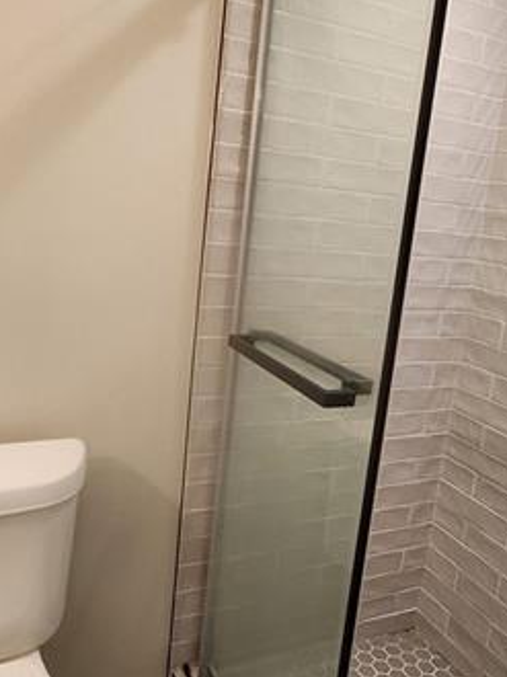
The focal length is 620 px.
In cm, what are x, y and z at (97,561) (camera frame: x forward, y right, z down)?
(158, -39, 56)

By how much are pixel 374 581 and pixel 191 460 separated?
836mm

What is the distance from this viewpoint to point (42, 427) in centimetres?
145

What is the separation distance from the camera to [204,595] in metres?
1.75

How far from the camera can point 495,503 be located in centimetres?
183

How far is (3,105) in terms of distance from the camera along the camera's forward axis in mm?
1271

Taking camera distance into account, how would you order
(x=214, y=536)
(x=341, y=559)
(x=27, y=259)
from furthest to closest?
1. (x=214, y=536)
2. (x=27, y=259)
3. (x=341, y=559)

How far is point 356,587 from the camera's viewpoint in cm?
103

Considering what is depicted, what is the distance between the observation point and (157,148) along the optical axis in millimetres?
1413

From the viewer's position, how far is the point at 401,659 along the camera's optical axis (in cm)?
202

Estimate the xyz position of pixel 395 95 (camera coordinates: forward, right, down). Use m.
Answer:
(0.99, 0.23, -0.39)

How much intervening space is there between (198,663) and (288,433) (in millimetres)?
835

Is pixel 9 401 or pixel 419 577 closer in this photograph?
pixel 9 401

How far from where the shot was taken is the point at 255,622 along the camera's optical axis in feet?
4.95

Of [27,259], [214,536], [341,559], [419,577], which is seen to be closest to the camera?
[341,559]

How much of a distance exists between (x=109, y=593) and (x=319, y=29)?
144 centimetres

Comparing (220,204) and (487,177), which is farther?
(487,177)

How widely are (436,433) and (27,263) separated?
1337 millimetres

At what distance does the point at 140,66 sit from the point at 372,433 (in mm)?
946

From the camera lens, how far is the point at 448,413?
78.6 inches

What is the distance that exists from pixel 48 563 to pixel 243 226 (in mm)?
875

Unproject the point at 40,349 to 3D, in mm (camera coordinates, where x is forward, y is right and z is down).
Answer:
(1414, -483, 24)

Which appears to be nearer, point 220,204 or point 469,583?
point 220,204
